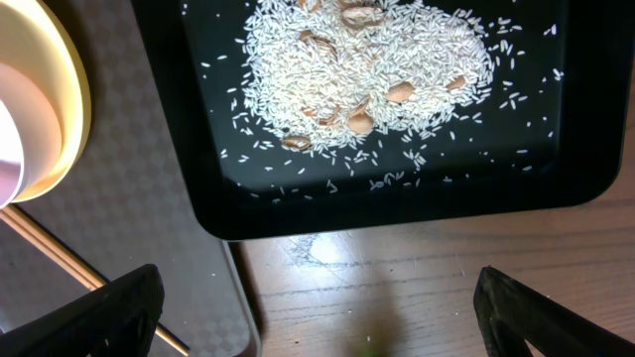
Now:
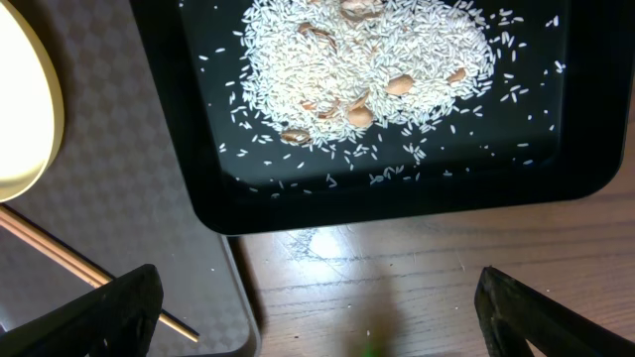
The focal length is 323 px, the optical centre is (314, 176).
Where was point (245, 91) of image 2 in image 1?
[247, 98]
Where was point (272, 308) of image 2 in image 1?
[272, 313]
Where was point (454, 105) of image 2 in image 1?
[454, 112]
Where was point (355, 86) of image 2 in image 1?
[356, 93]
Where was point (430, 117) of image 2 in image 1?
[429, 124]
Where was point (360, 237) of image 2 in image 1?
[360, 242]
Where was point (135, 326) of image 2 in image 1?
on the gripper
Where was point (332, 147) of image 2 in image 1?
[333, 153]
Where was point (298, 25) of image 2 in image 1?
[299, 33]
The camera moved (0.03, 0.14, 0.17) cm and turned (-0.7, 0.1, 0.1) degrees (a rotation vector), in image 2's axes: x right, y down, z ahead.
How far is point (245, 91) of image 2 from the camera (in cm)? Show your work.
In image 1: (247, 98)
Lens distortion: small
Without the rotation = (247, 98) rotated by (0.7, -0.1, -0.1) degrees = (246, 94)
Shift in y = 94 - 91 = 3 px, too small to triangulate
Depth ≈ 23.3 cm
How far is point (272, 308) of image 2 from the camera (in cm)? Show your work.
In image 1: (272, 313)
Lens distortion: small
Without the rotation = (272, 313) rotated by (0.7, -0.1, -0.1) degrees = (272, 308)
Shift in x = 272 - 272 = 0 px, too small to triangulate
Depth ≈ 29.9 cm
